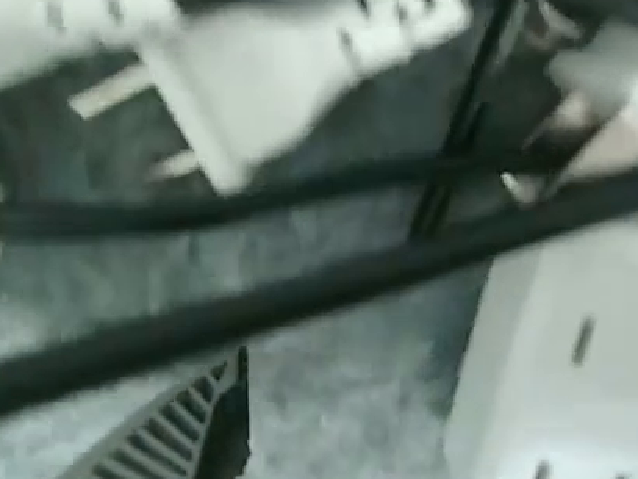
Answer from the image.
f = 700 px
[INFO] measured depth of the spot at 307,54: 10 centimetres
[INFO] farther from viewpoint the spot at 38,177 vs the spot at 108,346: the spot at 38,177
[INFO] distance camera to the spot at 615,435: 10 centimetres
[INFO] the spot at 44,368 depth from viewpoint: 6 centimetres
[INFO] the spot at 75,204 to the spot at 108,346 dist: 4 centimetres
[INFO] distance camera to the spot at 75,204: 10 centimetres
